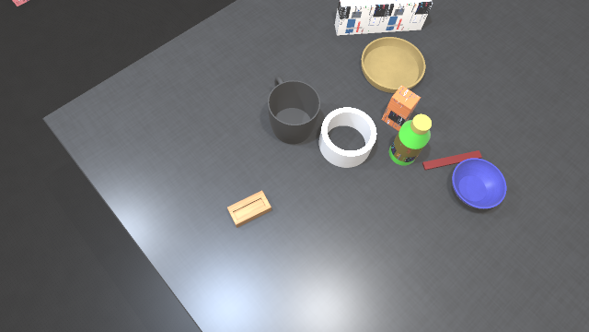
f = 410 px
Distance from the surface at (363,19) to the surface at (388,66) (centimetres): 10.7
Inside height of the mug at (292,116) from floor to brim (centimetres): 7.6
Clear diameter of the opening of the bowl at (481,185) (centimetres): 8.7
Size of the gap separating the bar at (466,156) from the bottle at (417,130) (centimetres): 1.4
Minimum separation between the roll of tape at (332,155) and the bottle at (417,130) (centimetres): 3.4
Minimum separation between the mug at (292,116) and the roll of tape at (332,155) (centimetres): 1.1
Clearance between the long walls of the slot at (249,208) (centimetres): 1.7
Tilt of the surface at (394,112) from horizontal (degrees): 90
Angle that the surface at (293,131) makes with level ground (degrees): 88
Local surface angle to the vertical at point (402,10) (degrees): 0
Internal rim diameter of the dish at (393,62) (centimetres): 12.0
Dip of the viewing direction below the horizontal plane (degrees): 66
